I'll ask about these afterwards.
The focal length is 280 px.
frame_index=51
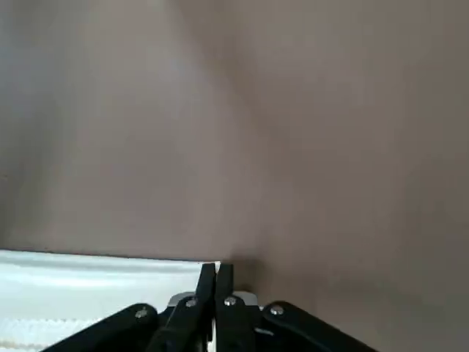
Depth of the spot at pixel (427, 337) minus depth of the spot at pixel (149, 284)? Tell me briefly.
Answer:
Estimated -35 mm.
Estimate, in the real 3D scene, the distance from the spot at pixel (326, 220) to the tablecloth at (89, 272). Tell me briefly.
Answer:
Looks like 151 mm.
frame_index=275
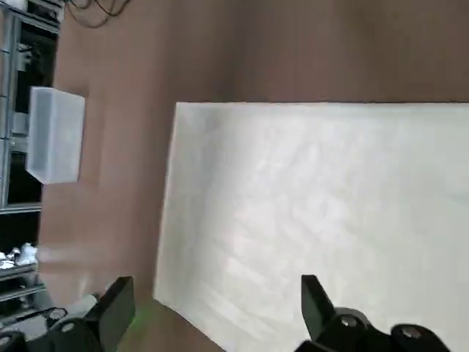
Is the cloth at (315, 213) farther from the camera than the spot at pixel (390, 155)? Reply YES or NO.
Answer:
YES
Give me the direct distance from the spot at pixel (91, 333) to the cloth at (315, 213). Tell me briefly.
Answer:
Approximately 363 mm.
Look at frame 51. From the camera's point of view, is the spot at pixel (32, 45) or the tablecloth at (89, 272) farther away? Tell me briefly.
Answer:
The spot at pixel (32, 45), I'd say.
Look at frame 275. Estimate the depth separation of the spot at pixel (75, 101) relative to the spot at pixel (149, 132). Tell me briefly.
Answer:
235 mm.
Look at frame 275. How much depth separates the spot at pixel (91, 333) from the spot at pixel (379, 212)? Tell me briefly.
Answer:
268 mm.
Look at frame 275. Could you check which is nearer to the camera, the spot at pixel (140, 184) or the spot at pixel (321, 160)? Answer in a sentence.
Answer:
It's the spot at pixel (321, 160).
